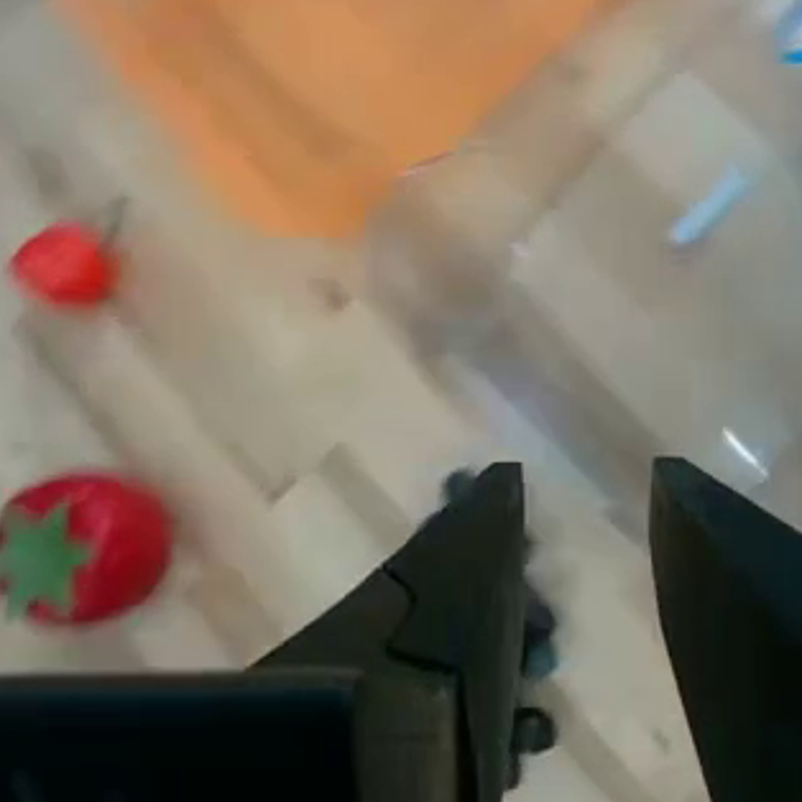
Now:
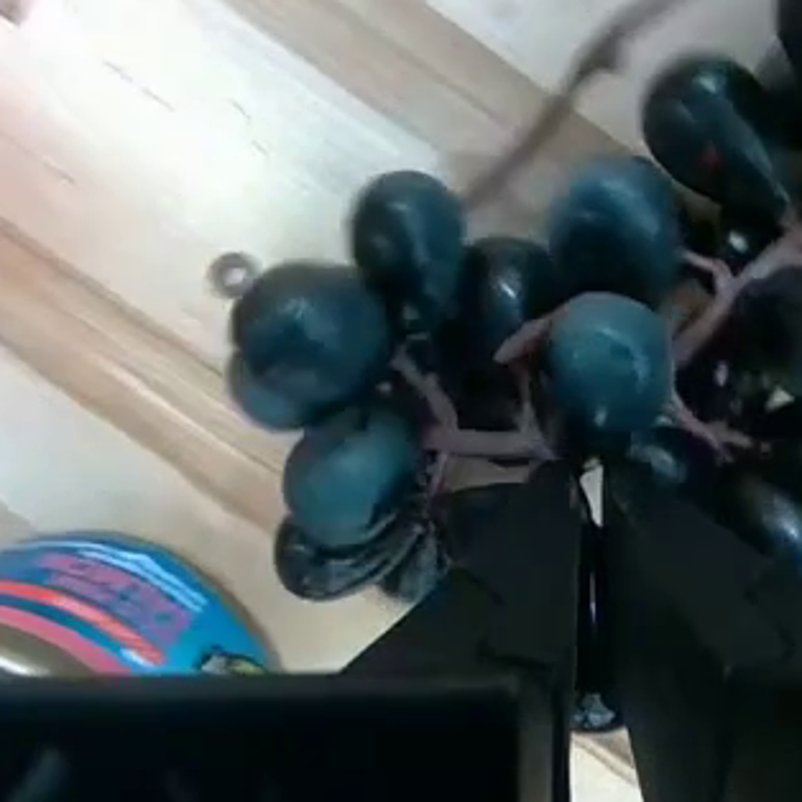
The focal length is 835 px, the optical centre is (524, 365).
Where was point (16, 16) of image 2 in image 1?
[273, 502]
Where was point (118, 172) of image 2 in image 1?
[292, 570]
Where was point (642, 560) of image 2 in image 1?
on the gripper
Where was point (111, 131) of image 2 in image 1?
[294, 554]
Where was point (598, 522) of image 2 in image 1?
on the gripper
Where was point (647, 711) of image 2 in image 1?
on the gripper
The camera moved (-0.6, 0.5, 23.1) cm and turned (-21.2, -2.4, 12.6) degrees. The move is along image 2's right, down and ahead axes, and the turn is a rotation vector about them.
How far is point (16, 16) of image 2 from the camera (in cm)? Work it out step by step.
Same point in image 1: (273, 502)
Lens distortion: small
With the camera's turn undone = (273, 502) rotated by (21.2, 2.4, -12.6) degrees = (313, 240)
Shift in x = 313 − 16 = 297 px
Pixels from centre = 313 − 524 = -211 px
Depth = (focal length × move right − pixels from centre × move ahead) / shift = (835 × (-0.6) − (-211) × 23.1) / 297 = (-501 − (-4874.1)) / 297 = 4373.1 / 297 = 14.7 cm
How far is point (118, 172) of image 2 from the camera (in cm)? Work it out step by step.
Same point in image 1: (292, 570)
Lens distortion: small
With the camera's turn undone = (292, 570) rotated by (21.2, 2.4, -12.6) degrees = (351, 299)
Shift in x = 351 − 118 = 233 px
Pixels from centre = 351 − 524 = -173 px
Depth = (focal length × move right − pixels from centre × move ahead) / shift = (835 × (-0.6) − (-173) × 23.1) / 233 = (-501 − (-3996.3)) / 233 = 3495.3 / 233 = 15.0 cm
